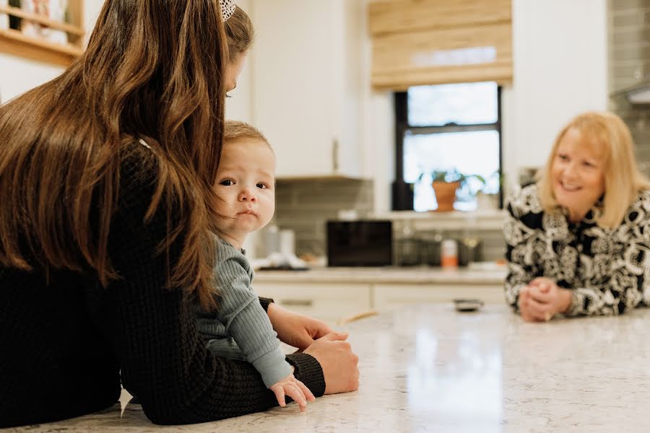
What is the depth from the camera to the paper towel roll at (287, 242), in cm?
439.1
